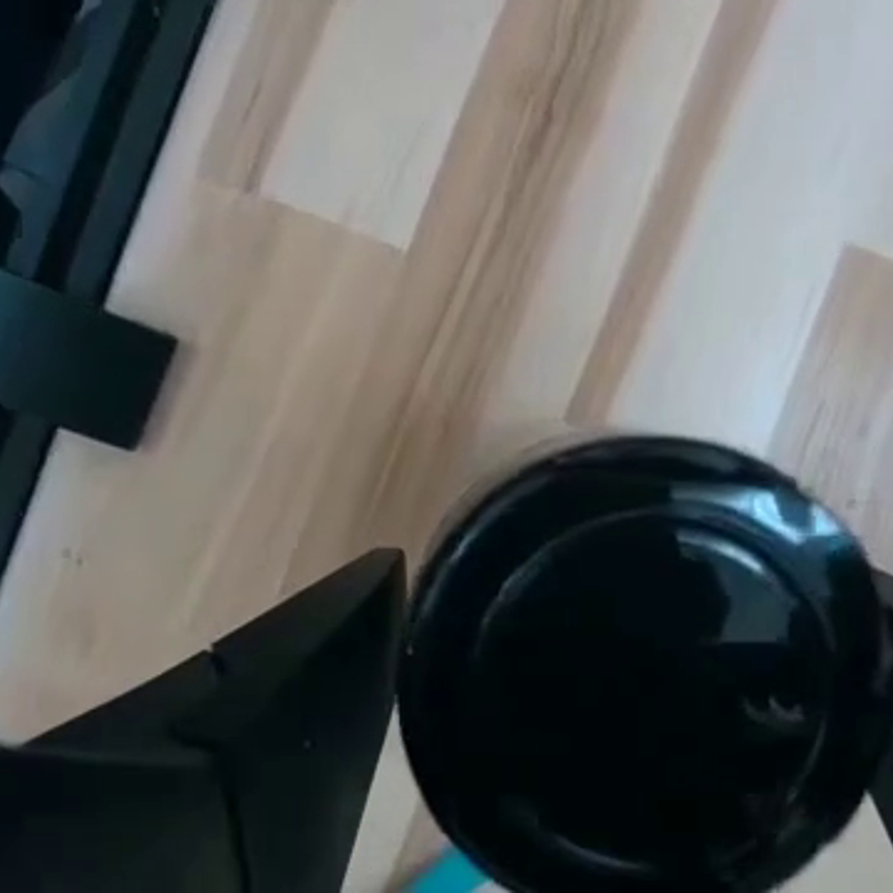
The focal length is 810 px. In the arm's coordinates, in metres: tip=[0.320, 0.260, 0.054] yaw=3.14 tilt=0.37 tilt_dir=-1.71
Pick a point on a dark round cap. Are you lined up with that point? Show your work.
Dark round cap: at (638, 658)
Where the gripper would land: (617, 586)
Gap right in the picture: about -0.004 m
Gap up in the picture: about -0.001 m
Picture right, in the arm's axes = (cos(yaw), sin(yaw)) = (cos(3.14), sin(3.14)) = (-1.000, 0.002)
Picture up, in the arm's axes = (-sin(yaw), cos(yaw)) = (-0.002, -1.000)
Move = gap right * picture right + gap up * picture up = -0.004 * (-1.000, 0.002) + (-0.001) * (-0.002, -1.000) = (0.004, 0.001) m
New position = tip + move = (0.320, 0.260) + (0.004, 0.001) = (0.324, 0.261) m
Length of the move = sqrt(0.004^2 + 0.001^2) = 0.004 m
Lined up (within 0.02 m)? 0.004 < 0.02, so yes
